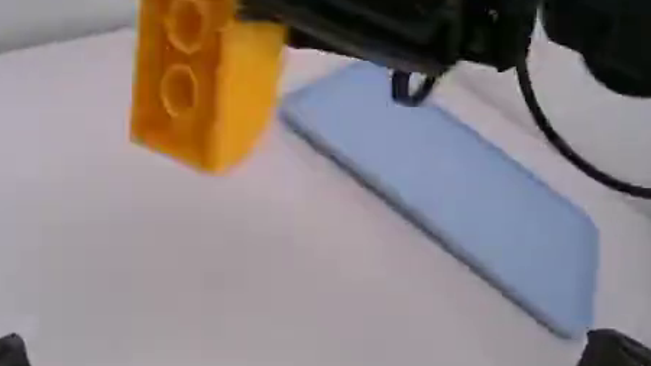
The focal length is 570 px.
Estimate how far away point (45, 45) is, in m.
0.51
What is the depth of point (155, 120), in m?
0.13
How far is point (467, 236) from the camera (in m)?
0.57
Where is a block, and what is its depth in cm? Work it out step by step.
Position in the image: (181, 23)
Endpoints: (139, 16), (284, 28)
Span in the image = √((284 − 139)² + (28 − 16)²) = 145 px
Actual span ≈ 3.3 cm
Distance = focal length × actual span ÷ span in the image = 570 × 3.3 ÷ 145 = 13.0 cm
